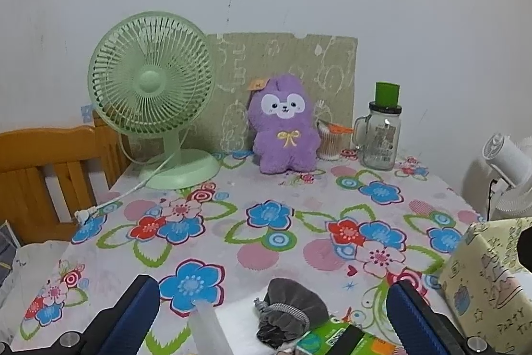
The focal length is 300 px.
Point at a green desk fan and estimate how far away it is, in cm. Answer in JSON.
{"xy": [152, 95], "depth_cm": 41.5}
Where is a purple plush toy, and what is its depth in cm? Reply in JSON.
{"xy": [280, 125], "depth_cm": 57.7}
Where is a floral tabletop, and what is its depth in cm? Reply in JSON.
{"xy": [268, 206], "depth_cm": 48.4}
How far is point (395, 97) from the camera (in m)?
0.550
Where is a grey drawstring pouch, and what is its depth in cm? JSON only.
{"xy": [289, 305], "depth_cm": 24.2}
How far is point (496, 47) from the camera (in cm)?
62.1
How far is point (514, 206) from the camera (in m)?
0.633
